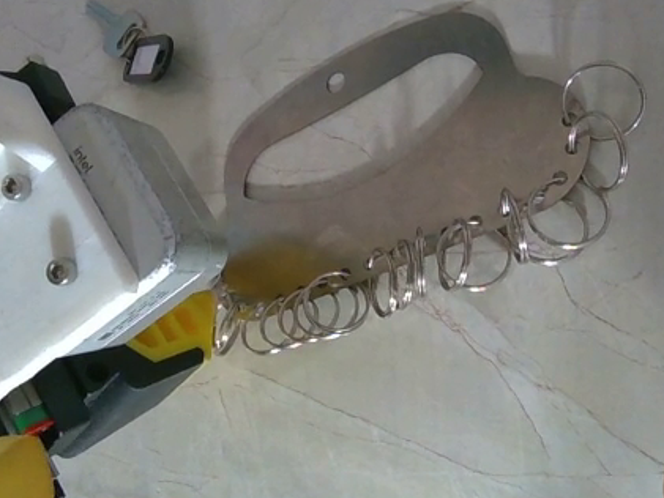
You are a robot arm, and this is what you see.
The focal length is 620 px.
1. Would you say point column 576, row 330 lies more than 400 mm from where the camera is? Answer yes or no.
no
2. How much farther away does point column 245, row 200 sit than point column 81, row 374?
80 mm
3. Are the camera and point column 406, row 52 separated by more than 100 mm? Answer yes or no.
yes
4. What depth would a depth sensor at the camera report for point column 442, row 347?
197 mm
5. What's the z-distance of point column 253, row 125 from the camera?
251 mm
6. Checking: how far is point column 134, row 484 from my camera right now?
271 mm
7. what's the real distance point column 442, row 347 to point column 253, row 125
118 mm
8. Measure how far point column 576, row 330 and point column 81, row 374 are from each other.
138 mm
